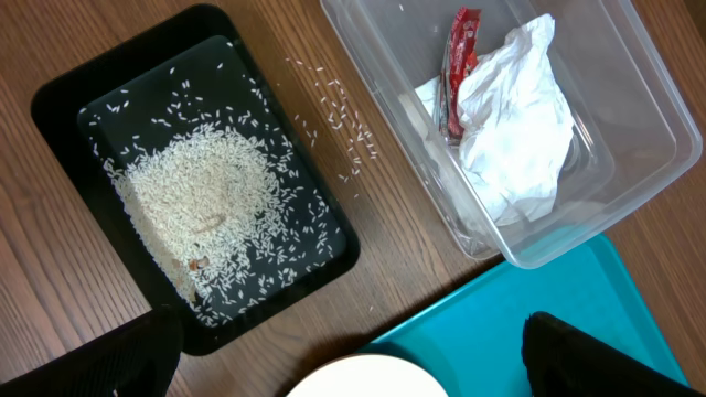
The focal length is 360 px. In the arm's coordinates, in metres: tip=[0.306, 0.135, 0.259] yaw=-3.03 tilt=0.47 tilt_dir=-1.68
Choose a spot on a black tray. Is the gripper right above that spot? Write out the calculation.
Black tray: pixel (196, 32)
Spot straight below the gripper: (323, 234)
Gap right in the image ≈ -0.122 m
Gap up in the image ≈ 0.188 m
Image right, in the arm's axes = (cos(yaw), sin(yaw)) = (cos(-3.03), sin(-3.03)) = (-0.994, -0.111)
Image up, in the arm's axes = (-sin(yaw), cos(yaw)) = (0.111, -0.994)
Move = gap right × image right + gap up × image up = -0.122 × (-0.994, -0.111) + 0.188 × (0.111, -0.994) = (0.142, -0.173) m
Target = tip + move = (0.306, 0.135) + (0.142, -0.173) = (0.448, -0.038) m
Length of the move = √(0.142² + (-0.173)²) = 0.224 m
Lined up (within 0.02 m)? 0.224 ≥ 0.02, so no
